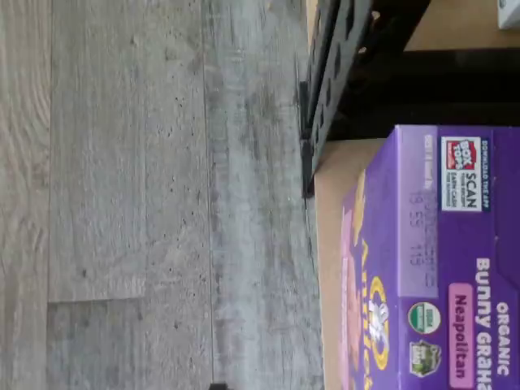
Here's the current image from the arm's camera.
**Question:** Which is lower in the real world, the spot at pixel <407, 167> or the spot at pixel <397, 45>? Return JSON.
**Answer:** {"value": "spot at pixel <397, 45>"}

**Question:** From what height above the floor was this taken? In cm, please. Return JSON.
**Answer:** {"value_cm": 43.3}

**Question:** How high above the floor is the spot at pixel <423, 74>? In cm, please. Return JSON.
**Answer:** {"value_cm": 13.6}

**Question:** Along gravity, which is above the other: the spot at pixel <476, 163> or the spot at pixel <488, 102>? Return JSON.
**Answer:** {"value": "spot at pixel <476, 163>"}

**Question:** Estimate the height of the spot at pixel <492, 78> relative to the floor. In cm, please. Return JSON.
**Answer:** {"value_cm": 13.6}

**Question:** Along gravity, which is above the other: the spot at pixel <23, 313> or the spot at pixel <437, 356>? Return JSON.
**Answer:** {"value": "spot at pixel <437, 356>"}

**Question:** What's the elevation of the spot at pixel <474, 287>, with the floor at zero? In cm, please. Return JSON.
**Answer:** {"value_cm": 27.5}

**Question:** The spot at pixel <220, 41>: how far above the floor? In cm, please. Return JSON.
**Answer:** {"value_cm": 0.0}

